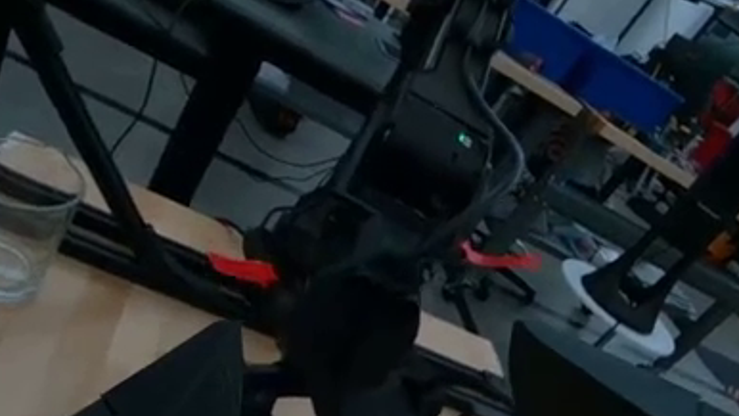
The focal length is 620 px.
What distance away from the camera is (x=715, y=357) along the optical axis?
12.601 feet

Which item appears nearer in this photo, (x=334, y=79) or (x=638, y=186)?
(x=334, y=79)

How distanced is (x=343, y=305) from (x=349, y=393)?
0.188ft

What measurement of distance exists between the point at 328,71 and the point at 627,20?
212.50 inches

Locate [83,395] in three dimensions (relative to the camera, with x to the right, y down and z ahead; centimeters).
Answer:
(-24.5, 16.0, 50.5)

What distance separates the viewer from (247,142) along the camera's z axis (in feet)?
9.68

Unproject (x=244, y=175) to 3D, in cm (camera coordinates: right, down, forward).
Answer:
(-55.1, -14.0, 269.7)

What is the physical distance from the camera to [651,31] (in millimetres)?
5584

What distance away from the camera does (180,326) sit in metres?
0.64

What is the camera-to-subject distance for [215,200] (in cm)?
240.2

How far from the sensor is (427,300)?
2762mm

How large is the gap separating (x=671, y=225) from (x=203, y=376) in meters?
1.94

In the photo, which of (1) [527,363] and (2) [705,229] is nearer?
(1) [527,363]

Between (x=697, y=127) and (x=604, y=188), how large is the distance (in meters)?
0.65

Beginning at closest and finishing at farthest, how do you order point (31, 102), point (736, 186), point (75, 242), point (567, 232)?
1. point (75, 242)
2. point (736, 186)
3. point (31, 102)
4. point (567, 232)

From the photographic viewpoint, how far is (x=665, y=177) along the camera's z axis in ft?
8.55

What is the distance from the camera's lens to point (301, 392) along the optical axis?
15.35 inches

